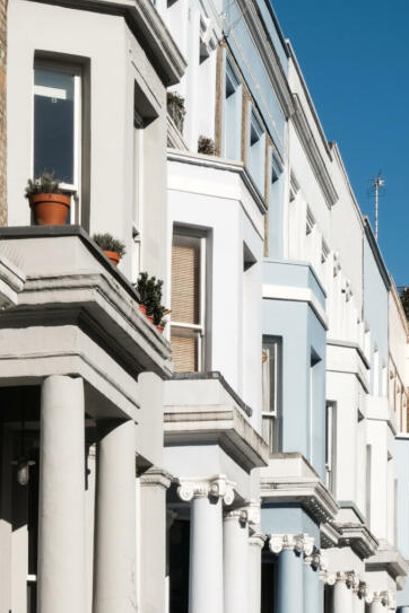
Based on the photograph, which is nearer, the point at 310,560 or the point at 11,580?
the point at 11,580

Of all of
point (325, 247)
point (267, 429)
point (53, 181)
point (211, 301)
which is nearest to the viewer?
point (53, 181)

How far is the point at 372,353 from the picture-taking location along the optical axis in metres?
42.2

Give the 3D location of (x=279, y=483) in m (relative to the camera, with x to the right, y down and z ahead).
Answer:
(1.00, 2.36, 25.01)

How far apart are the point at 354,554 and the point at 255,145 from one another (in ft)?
23.9

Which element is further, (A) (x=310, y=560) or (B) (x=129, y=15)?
(A) (x=310, y=560)

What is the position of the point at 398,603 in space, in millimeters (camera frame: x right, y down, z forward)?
(4184, 6412, 40517)

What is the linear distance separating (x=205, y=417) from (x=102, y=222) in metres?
5.25

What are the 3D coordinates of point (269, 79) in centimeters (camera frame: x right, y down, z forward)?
(102, -355, 2965)

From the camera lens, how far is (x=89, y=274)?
13688 mm

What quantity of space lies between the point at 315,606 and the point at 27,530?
1160 centimetres

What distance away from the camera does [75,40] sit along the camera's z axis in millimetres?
15211

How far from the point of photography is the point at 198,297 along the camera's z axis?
2100 cm

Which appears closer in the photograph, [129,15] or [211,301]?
[129,15]

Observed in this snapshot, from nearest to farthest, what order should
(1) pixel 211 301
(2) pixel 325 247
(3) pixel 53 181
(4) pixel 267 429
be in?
(3) pixel 53 181, (1) pixel 211 301, (4) pixel 267 429, (2) pixel 325 247

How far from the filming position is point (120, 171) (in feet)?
49.3

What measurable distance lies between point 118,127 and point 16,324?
6.72 ft

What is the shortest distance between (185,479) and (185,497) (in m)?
0.19

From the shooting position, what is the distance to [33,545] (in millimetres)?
15572

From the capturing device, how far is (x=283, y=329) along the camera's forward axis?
26396 mm

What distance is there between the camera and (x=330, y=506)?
87.0 feet

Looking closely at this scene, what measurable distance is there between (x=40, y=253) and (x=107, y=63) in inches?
83.8

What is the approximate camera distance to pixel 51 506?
13504 mm
